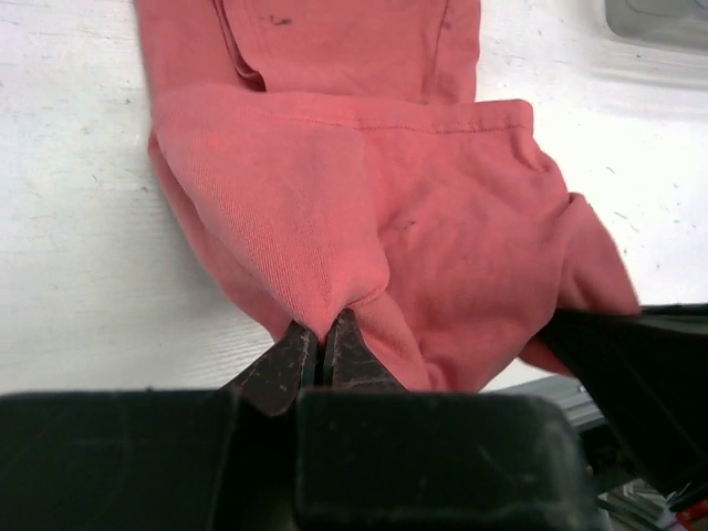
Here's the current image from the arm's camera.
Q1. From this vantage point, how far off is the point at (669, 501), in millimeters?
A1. The depth is 153 millimeters.

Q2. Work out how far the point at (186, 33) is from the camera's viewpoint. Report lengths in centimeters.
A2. I'd estimate 28.0 centimeters.

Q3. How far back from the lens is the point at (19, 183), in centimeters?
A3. 25.4 centimeters, roughly.

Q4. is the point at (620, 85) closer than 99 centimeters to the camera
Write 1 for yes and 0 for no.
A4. 1

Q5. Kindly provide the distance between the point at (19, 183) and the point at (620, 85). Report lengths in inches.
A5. They're about 20.1 inches apart.

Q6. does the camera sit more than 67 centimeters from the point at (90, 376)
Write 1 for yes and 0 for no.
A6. 0

